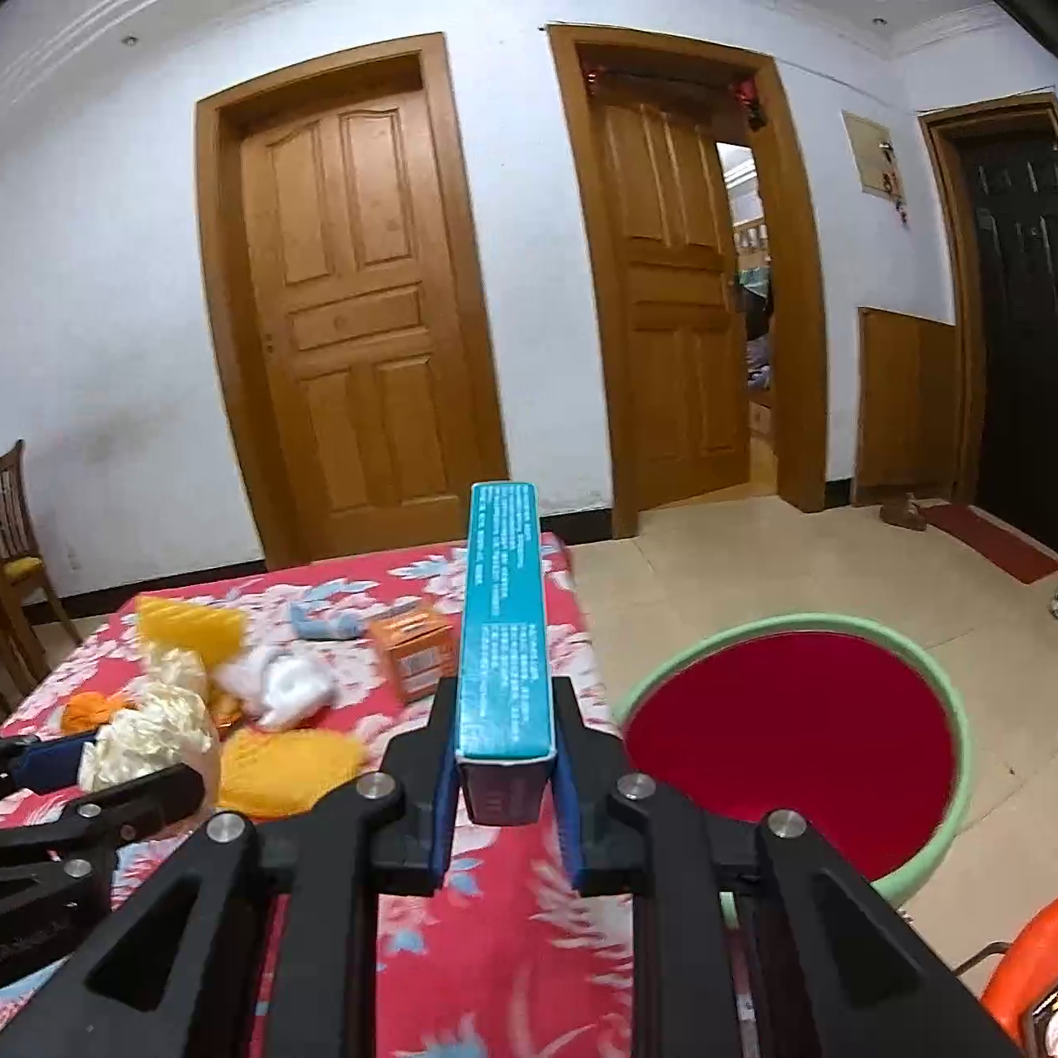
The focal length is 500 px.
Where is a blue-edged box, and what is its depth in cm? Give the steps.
Pixel: (504, 636)
Opposite edges: (459, 653), (548, 653)
Apparent size = 548 − 459 = 89 px
Physical size ≈ 1.9 cm
Depth = focal length × physical size ÷ apparent size = 500 × 1.9 ÷ 89 = 10.7 cm
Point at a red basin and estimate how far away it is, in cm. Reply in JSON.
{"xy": [793, 741], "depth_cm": 34.8}
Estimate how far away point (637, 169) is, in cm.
147.5
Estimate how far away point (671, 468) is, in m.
2.014
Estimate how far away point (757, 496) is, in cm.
202.3
